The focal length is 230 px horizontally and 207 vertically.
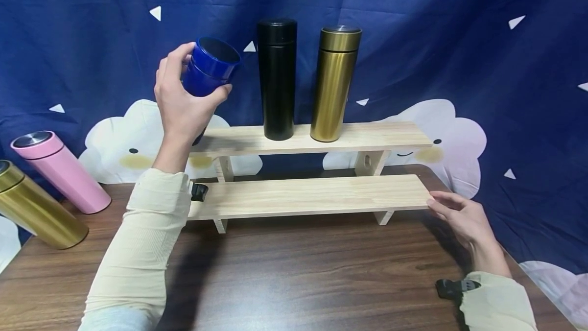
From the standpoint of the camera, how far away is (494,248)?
1.256 feet

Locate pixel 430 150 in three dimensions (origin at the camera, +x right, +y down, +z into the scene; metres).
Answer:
(0.392, -0.048, 0.686)

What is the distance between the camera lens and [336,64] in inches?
15.56

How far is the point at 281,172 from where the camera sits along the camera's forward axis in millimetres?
672

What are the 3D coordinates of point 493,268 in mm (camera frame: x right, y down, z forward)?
(306, 175, 371)

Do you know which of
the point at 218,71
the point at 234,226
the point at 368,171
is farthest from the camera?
the point at 368,171

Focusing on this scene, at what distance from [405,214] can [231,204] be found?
16.25 inches

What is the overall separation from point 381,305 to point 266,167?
16.60 inches

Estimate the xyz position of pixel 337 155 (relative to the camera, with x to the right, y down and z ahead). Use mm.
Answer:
(121, -31, 666)

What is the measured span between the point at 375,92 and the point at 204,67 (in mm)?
338

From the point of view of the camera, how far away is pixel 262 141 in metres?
0.49

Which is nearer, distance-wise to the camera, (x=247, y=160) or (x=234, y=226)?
(x=234, y=226)

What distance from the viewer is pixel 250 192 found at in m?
0.51

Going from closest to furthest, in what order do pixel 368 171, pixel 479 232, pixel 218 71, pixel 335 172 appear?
1. pixel 218 71
2. pixel 479 232
3. pixel 368 171
4. pixel 335 172

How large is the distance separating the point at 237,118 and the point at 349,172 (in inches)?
14.73

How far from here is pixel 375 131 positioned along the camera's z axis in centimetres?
52.7

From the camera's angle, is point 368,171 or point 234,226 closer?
point 234,226

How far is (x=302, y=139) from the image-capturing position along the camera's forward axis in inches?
19.90

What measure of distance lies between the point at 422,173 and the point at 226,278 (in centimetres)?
60.3

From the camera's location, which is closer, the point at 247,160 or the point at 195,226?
the point at 195,226

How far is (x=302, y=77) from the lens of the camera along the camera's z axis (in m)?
0.48

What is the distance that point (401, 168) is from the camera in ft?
2.38

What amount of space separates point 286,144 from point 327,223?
0.23m
